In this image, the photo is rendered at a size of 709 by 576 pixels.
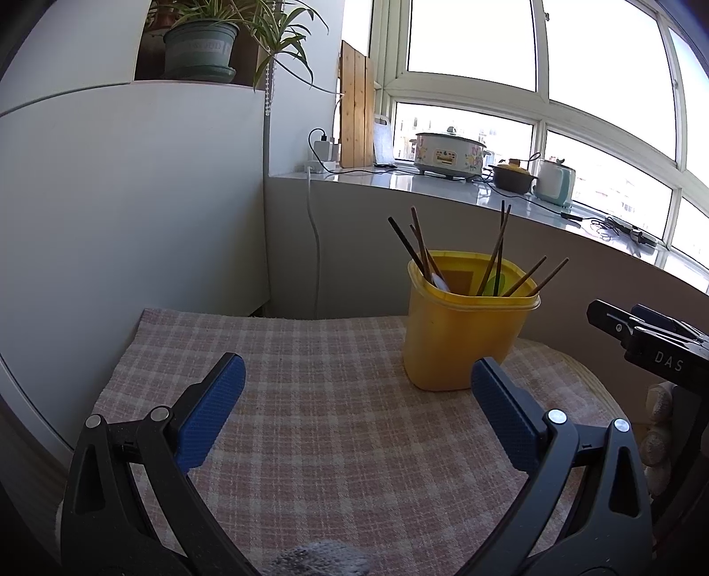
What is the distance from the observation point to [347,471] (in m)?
0.205

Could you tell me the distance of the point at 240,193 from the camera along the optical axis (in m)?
0.495

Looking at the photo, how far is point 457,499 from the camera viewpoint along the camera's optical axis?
0.175 metres

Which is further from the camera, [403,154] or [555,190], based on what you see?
[403,154]

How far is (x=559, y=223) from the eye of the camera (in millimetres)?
388

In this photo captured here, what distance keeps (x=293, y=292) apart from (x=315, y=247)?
0.448 ft

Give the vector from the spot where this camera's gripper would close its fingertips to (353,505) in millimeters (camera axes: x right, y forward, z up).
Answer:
(-2, 43, -153)

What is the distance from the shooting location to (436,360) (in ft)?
0.883

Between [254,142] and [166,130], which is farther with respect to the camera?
[254,142]

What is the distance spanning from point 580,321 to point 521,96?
95.0 centimetres

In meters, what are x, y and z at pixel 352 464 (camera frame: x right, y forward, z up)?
(-0.003, 0.212, -0.168)

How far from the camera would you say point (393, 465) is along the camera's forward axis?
0.212m

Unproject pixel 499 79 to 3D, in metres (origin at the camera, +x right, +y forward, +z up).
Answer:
(0.595, 0.787, 0.844)

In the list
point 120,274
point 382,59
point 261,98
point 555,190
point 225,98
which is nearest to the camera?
point 120,274

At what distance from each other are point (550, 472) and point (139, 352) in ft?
1.423

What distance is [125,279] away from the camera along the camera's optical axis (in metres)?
0.303

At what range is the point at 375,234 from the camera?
0.495 m

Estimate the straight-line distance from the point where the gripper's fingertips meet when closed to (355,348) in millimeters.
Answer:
235

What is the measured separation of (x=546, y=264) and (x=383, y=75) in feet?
3.406

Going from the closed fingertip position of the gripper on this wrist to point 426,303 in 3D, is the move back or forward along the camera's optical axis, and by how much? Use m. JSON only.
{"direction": "forward", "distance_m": 0.118}

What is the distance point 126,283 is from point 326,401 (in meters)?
0.340

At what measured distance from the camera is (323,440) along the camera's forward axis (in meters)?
0.233

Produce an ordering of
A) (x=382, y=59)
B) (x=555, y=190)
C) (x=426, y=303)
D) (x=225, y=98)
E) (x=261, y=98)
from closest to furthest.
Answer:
1. (x=426, y=303)
2. (x=225, y=98)
3. (x=261, y=98)
4. (x=555, y=190)
5. (x=382, y=59)

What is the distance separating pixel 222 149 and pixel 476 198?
48.6 cm

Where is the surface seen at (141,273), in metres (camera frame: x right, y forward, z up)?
(-0.334, 0.332, 0.013)

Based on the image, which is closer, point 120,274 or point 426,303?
point 426,303

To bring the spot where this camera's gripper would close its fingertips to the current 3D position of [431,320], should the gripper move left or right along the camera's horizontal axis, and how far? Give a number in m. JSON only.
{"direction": "right", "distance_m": 0.071}
